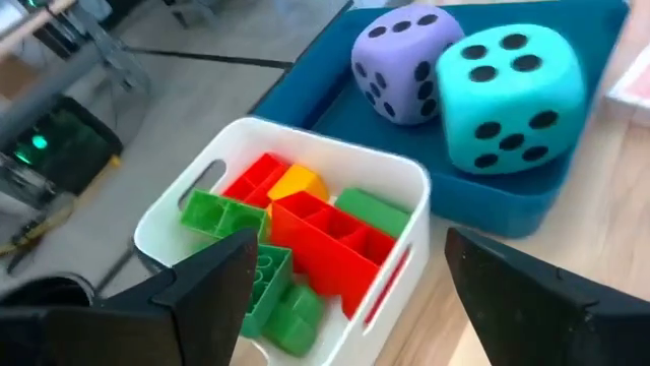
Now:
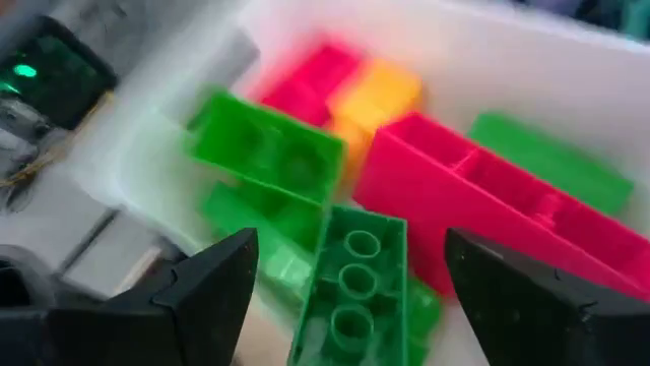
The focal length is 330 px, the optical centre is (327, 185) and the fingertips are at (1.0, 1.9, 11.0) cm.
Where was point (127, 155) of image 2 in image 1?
[149, 223]
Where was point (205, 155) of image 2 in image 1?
[193, 226]
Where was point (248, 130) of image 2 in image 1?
[217, 212]
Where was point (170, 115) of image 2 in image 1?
[174, 202]
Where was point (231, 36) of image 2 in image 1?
[209, 155]
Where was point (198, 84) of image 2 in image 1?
[190, 184]
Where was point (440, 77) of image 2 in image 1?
[326, 174]
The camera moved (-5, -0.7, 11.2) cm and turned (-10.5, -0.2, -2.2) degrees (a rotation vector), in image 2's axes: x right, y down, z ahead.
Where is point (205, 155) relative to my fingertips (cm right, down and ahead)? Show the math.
Match in image 1: (193, 226)
Lens distortion: small, but there's too little parallax to triangulate reliably
Depth by eye ≈ 14.7 cm
Right of the camera = (x - centre x) · depth / focal length = (205 - 327) · 14.7 / 330 = -5.4 cm
Down from the camera = (y - centre y) · depth / focal length = (155 - 185) · 14.7 / 330 = -1.3 cm
From the fingertips = (right, down, depth) - fingertips = (-5.4, -1.3, 14.7) - (1.0, 1.9, 11.0) = (-6.4, -3.2, 3.7) cm
Between the fingers? no
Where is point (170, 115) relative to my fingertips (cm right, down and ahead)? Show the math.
Match in image 1: (174, 202)
Lens distortion: small
With the camera's turn undone = (174, 202) rotated by (10.5, 0.2, 2.2) degrees = (175, 135)
Shift in y = 135 - 115 = 20 px
Pixels from centre = 135 - 185 = -50 px
Depth = (focal length · move down - pixels from centre · move ahead) / shift = (330 · (-0.7) - (-50) · 11.2) / 20 = (-231 - (-560)) / 20 = 329 / 20 = 16.4 cm
Right of the camera = (x - centre x) · depth / focal length = (170 - 327) · 16.4 / 330 = -7.8 cm
Down from the camera = (y - centre y) · depth / focal length = (115 - 185) · 16.4 / 330 = -3.5 cm
From the fingertips = (right, down, depth) - fingertips = (-7.8, -3.5, 16.4) - (1.0, 1.9, 11.0) = (-8.8, -5.4, 5.4) cm
Between the fingers? no
